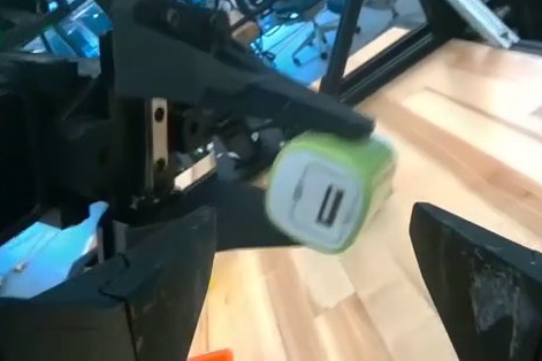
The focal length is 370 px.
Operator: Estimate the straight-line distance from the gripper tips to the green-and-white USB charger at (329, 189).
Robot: 0.016 meters
